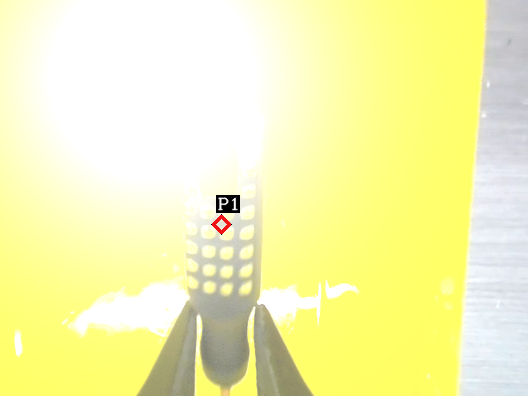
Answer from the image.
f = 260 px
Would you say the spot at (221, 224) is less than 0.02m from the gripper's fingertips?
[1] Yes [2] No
[2] No
